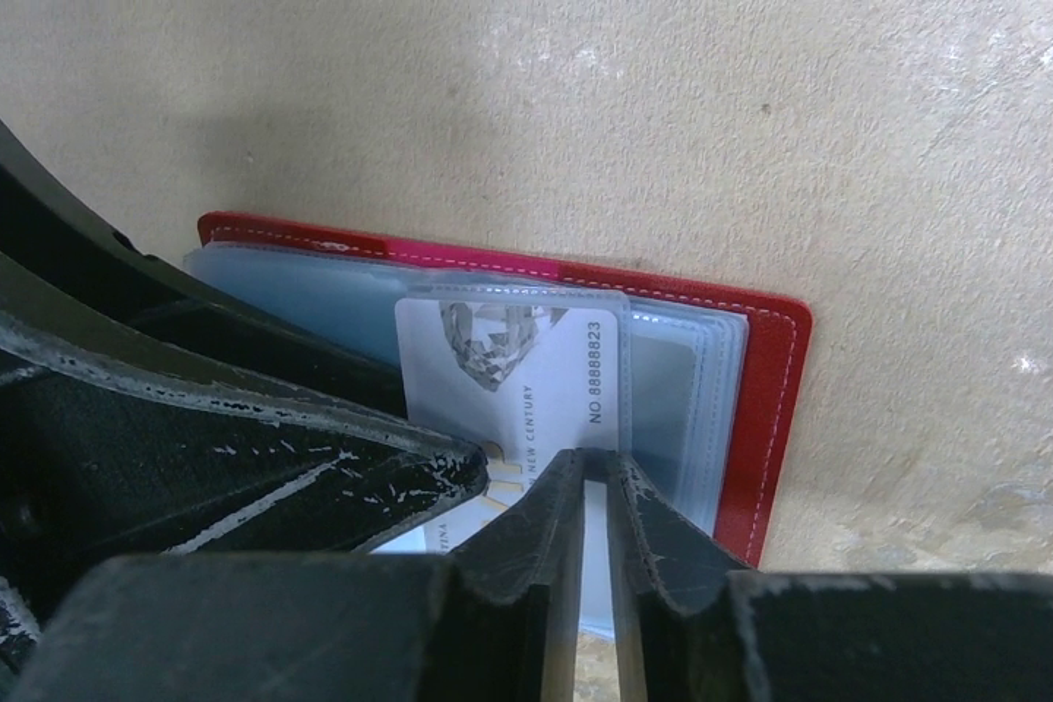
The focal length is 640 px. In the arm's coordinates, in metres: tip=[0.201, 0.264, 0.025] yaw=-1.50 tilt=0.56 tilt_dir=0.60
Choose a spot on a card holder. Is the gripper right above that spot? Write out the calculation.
Card holder: at (771, 383)
Spot straight below the gripper: (614, 439)
Error right in the image ≈ 0.038 m
Error up in the image ≈ 0.020 m
Image right, in the arm's axes = (cos(yaw), sin(yaw)) = (cos(-1.50), sin(-1.50)) = (0.071, -0.997)
Image up, in the arm's axes = (-sin(yaw), cos(yaw)) = (0.997, 0.071)
Move = error right × image right + error up × image up = 0.038 × (0.071, -0.997) + 0.020 × (0.997, 0.071) = (0.023, -0.036) m
New position = tip + move = (0.201, 0.264) + (0.023, -0.036) = (0.224, 0.228) m
Distance to move = √(0.023² + (-0.036)²) = 0.043 m
Lined up (within 0.02 m)? 0.043 ≥ 0.02, so no
